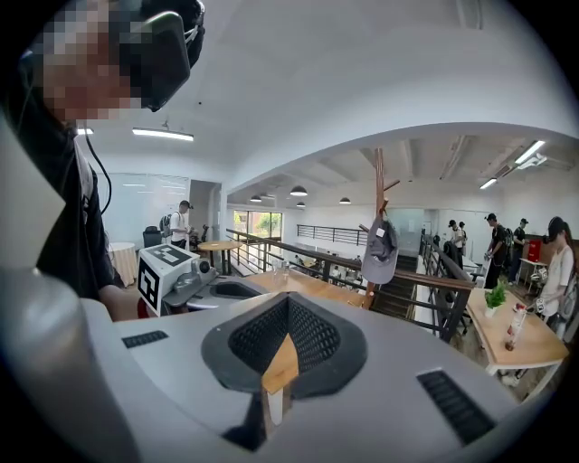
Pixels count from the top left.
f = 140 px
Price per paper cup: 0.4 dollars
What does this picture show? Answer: A wide-angle view of a bright indoor room with a gripper in the foreground, wooden tables, railings and several people.
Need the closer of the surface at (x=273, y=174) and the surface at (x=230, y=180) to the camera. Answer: the surface at (x=273, y=174)
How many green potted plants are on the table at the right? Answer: One
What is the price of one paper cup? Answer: 0.4 dollars
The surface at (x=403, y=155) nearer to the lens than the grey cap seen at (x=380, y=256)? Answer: no
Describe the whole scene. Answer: A fisheye camera looks over a grey device into a bright white room with dark railings and wooden tables. A cap hangs on a wooden coat stand near the middle, and a person with a blurred face is close by on the left. More people stand in the background and on the right, near a table with a small green plant.
